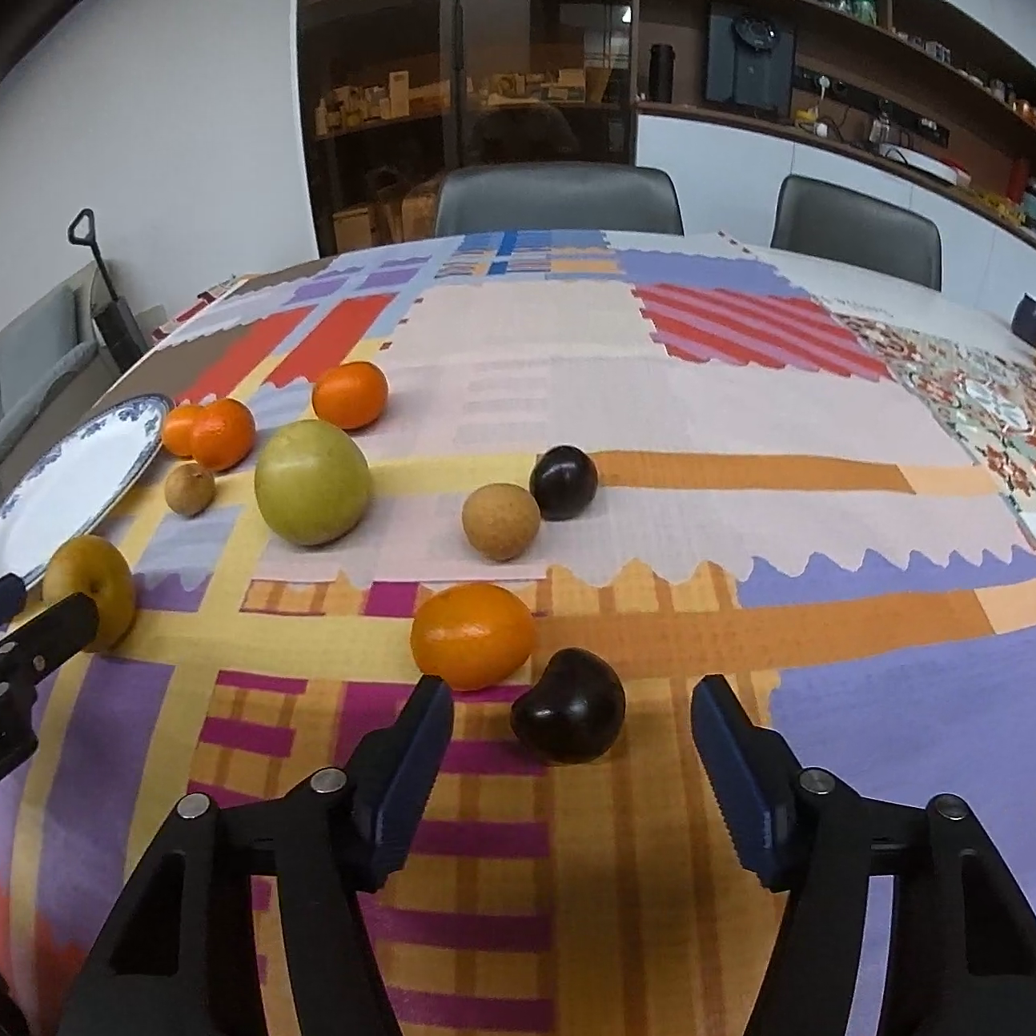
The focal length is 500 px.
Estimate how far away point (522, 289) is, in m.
0.384
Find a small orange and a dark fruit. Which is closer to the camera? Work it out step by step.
Small orange: at (348, 395), depth ≈ 21.2 cm
Dark fruit: at (571, 713), depth ≈ 11.5 cm
Compare the depths: 11.5 < 21.2
Closer: dark fruit
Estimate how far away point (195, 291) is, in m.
1.241
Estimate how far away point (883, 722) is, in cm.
13.2
